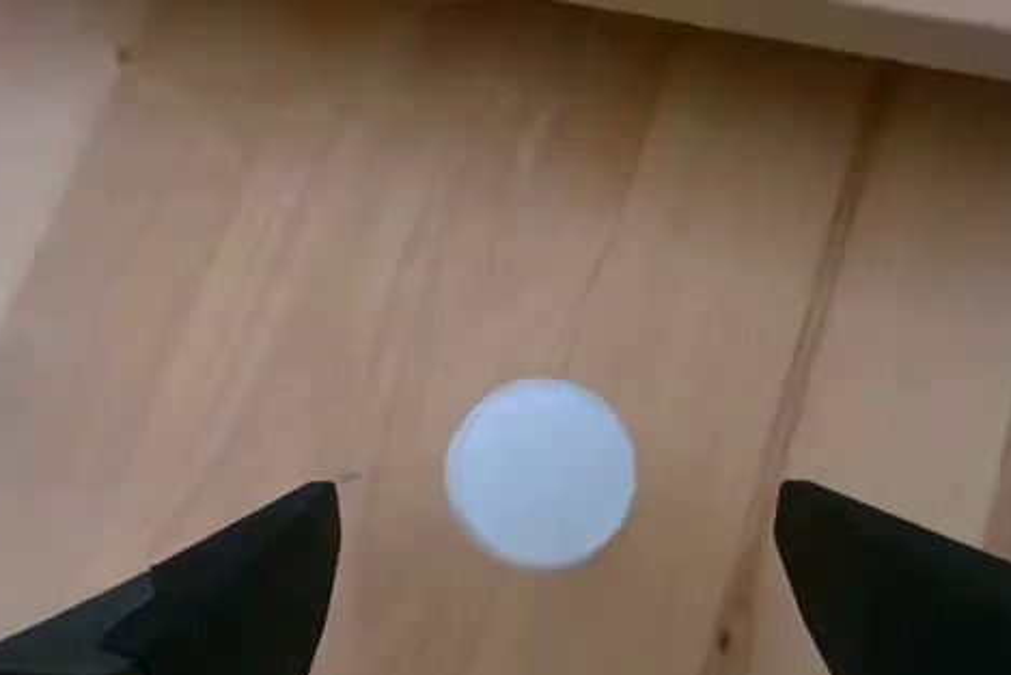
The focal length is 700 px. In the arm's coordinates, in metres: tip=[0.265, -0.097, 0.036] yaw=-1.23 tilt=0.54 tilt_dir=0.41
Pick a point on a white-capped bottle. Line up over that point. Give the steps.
White-capped bottle: at (539, 473)
Going straight down, the gripper lands at: (552, 516)
Offset right in the picture ≈ -0.002 m
Offset up in the picture ≈ 0.006 m
Picture right, in the arm's axes = (cos(yaw), sin(yaw)) = (cos(-1.23), sin(-1.23)) = (0.334, -0.942)
Picture up, in the arm's axes = (-sin(yaw), cos(yaw)) = (0.942, 0.334)
Move = offset right * picture right + offset up * picture up = -0.002 * (0.334, -0.942) + 0.006 * (0.942, 0.334) = (0.005, 0.004) m
Target = tip + move = (0.265, -0.097) + (0.005, 0.004) = (0.270, -0.093) m
Length of the move = sqrt(0.005^2 + 0.004^2) = 0.006 m
Lined up to begin with (within 0.02 m)? 0.006 < 0.02, so yes
